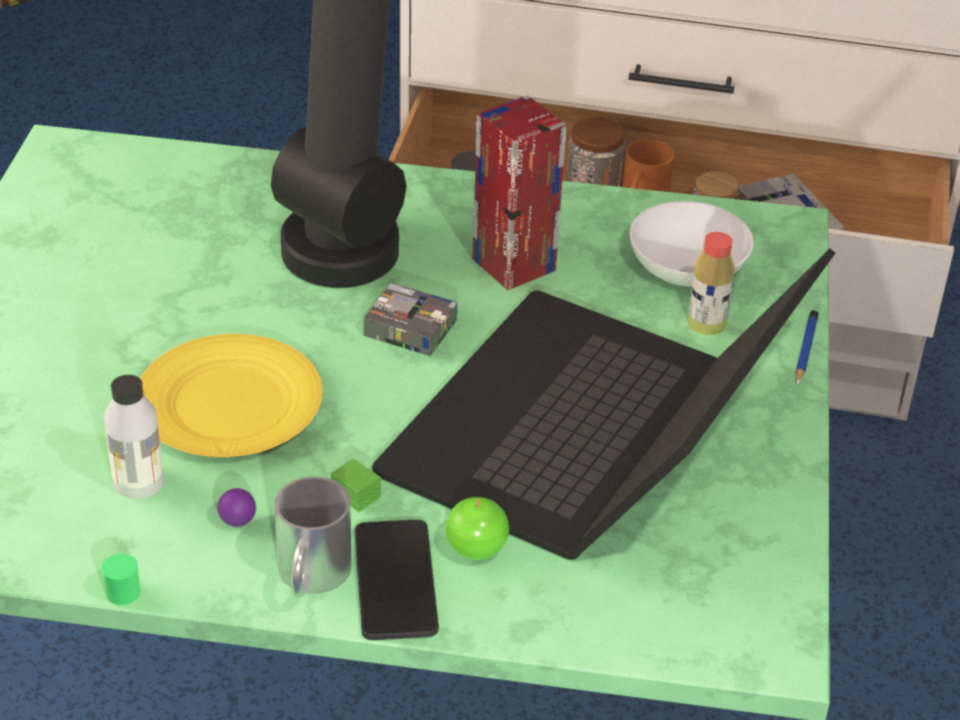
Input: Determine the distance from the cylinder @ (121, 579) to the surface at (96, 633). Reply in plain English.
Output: Best guess: 3.2 ft.
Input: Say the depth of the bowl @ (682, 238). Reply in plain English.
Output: It's about 7.1 ft away.
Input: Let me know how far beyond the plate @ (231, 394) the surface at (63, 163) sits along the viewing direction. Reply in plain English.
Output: The surface at (63, 163) sits 1.1 ft further back.
